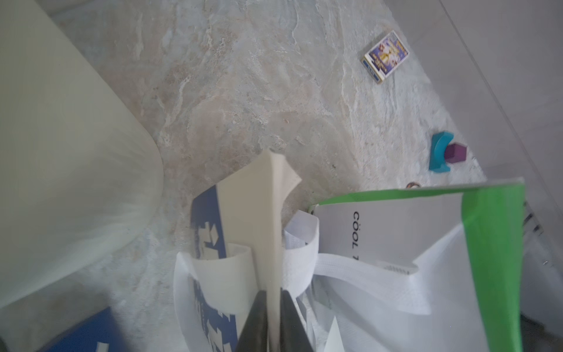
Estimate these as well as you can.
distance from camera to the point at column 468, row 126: 44.8 cm
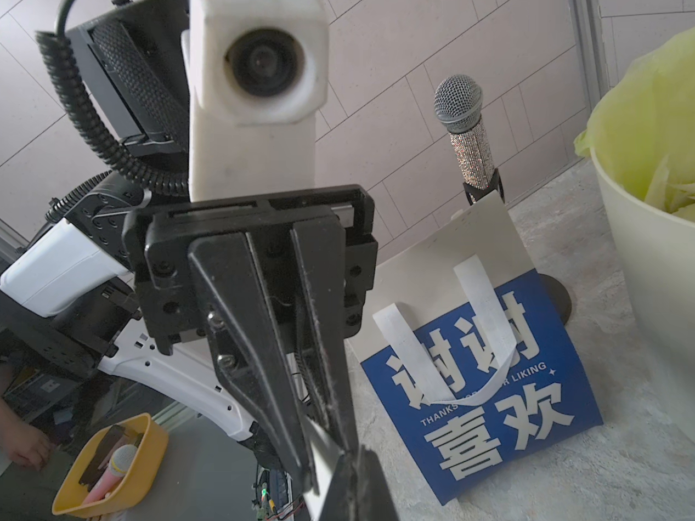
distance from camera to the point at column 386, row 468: 51.2 cm
